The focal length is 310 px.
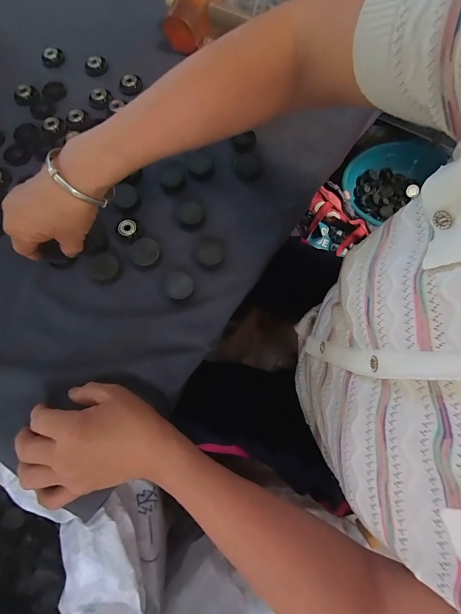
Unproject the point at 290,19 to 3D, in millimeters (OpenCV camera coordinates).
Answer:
(44, -214, 230)

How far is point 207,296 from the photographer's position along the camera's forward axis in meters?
0.352

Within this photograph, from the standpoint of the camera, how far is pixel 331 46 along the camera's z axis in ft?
0.766

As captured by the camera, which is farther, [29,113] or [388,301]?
[29,113]

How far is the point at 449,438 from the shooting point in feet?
0.569

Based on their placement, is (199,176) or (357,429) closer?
(357,429)

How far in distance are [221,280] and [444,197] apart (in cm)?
22.2

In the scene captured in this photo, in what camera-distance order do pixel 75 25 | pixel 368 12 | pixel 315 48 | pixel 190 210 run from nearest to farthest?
pixel 368 12, pixel 315 48, pixel 190 210, pixel 75 25

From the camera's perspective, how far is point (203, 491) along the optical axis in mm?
263

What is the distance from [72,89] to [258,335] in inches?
23.78

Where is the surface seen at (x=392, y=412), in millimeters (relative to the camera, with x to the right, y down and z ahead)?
(113, 73, 215)

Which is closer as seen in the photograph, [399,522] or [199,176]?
[399,522]

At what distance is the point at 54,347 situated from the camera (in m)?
0.334

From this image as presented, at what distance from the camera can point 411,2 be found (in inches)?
6.86

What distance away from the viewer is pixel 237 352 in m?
0.694

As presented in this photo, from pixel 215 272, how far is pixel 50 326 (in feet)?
0.631

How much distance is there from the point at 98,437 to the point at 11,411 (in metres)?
0.127

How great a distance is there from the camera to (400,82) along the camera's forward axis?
0.648ft

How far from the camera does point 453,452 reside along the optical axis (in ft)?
0.552

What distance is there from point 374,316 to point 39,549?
0.556m

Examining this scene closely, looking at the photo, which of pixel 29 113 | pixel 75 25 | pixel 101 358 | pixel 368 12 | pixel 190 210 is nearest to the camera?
pixel 368 12

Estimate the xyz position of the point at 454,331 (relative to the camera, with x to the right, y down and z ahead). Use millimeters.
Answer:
(126, 14, 175)

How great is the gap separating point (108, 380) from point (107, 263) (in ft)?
0.427
